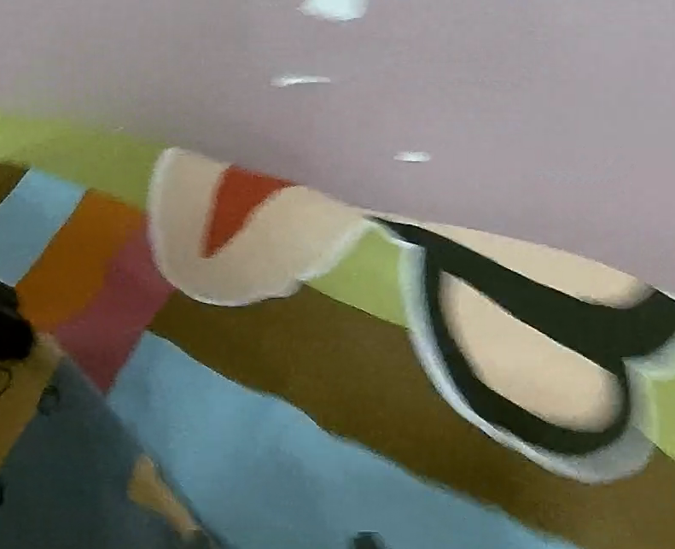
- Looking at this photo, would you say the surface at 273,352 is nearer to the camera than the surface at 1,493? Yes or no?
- No.
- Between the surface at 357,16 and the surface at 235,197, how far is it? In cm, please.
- 11.8 centimetres.
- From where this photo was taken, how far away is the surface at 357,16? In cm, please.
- 32.3 centimetres.
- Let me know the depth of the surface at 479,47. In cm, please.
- 31.2 centimetres.
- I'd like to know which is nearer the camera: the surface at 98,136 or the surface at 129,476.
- The surface at 129,476.
